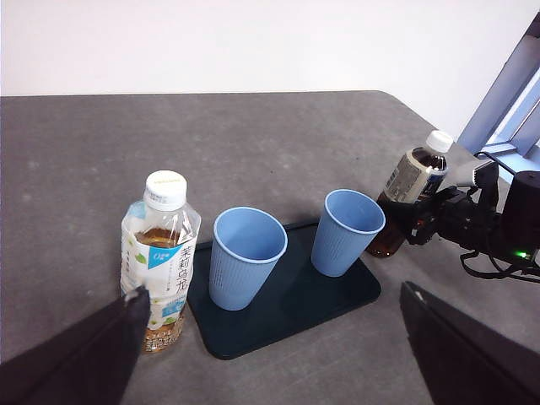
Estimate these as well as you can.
To tow the bottle @ (160, 224) closer to the centre of the photo, which side of it should the rope be tied to, right or left? Answer: right
To approach the bottle @ (160, 224) from its side facing away from the gripper, should you come in from the left or right, in the camera's view? Answer: left
